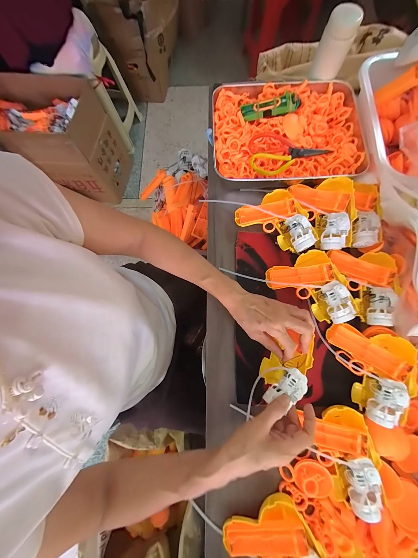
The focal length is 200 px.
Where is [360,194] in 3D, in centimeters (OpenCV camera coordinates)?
(30.0, -16.8, 39.2)

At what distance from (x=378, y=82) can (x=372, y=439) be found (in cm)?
68.8

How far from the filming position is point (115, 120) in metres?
1.164

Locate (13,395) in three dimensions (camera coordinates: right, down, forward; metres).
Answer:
(-0.150, 0.089, 0.152)

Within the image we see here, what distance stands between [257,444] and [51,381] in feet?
0.800

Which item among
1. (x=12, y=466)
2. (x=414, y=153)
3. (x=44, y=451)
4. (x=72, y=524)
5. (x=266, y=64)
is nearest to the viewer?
(x=12, y=466)

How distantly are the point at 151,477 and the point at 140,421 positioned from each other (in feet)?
0.691

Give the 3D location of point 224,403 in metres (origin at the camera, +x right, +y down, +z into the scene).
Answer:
(0.027, 0.220, 0.350)

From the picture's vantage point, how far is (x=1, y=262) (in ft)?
0.535

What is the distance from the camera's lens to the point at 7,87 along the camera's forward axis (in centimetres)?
95.4

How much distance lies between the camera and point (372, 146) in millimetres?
387

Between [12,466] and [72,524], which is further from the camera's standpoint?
[72,524]

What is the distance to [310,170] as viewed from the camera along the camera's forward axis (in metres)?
0.426

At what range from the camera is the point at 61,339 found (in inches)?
7.67

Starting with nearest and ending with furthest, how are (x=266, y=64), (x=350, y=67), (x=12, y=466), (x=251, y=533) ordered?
(x=12, y=466)
(x=251, y=533)
(x=350, y=67)
(x=266, y=64)

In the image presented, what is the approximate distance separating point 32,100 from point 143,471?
1.564 meters

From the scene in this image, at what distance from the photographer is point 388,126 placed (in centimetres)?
42.9

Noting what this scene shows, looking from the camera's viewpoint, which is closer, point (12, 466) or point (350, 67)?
point (12, 466)

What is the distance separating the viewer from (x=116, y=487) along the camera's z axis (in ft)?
0.901

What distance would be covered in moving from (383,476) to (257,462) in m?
0.223

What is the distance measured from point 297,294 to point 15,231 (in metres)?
0.388

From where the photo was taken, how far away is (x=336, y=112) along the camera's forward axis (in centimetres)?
44.9
